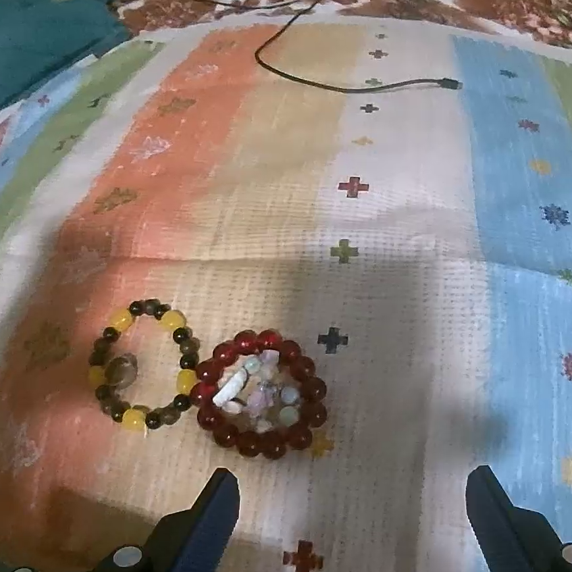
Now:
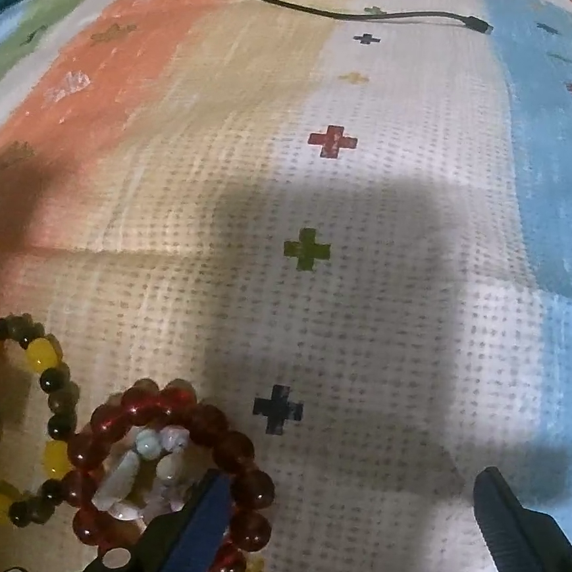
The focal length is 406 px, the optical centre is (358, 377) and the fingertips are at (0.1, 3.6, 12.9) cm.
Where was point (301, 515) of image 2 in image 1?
[350, 397]
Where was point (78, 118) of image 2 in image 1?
[168, 172]
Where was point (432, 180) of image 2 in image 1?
[417, 206]
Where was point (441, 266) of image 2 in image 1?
[423, 254]
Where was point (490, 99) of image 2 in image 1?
[457, 145]
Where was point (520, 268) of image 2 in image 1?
[474, 251]
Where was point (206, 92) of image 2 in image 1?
[263, 155]
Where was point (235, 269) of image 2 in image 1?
[301, 264]
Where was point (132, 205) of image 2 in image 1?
[228, 230]
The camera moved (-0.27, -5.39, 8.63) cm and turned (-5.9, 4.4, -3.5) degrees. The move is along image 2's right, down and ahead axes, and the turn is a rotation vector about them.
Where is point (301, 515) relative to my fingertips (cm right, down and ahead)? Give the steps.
Match in image 1: (350, 397)
Lens distortion: small
Without the rotation = (350, 397) rotated by (5.9, -4.4, 3.5) degrees = (319, 354)
Disparity in y = 354 − 515 = -161 px
Pixels from centre = 354 − 377 = -23 px
Depth = (focal length × move down − pixels from centre × move ahead) / disparity = (406 × (-5.39) − (-23) × 8.63) / (-161) = (-2188.34 − (-198.49)) / (-161) = -1989.85 / (-161) = 12.4 cm
Right of the camera ≈ -1.8 cm
Down from the camera ≈ 4.4 cm
From the fingertips = (right, down, depth) − fingertips = (-1.8, 4.4, 12.4) − (0.1, 3.6, 12.9) = (-1.9, 0.8, -0.5) cm
Would closing now pinch that exact spot? yes
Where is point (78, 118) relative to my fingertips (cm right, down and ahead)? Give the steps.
Match in image 1: (168, 172)
Lens distortion: too large to triangulate
Estimated depth ≈ 14.9 cm
Right of the camera ≈ -15.6 cm
Down from the camera ≈ -14.3 cm
From the fingertips = (right, down, depth) − fingertips = (-15.6, -14.3, 14.9) − (0.1, 3.6, 12.9) = (-15.7, -17.9, 2.0) cm
Would closing now pinch that exact spot? no
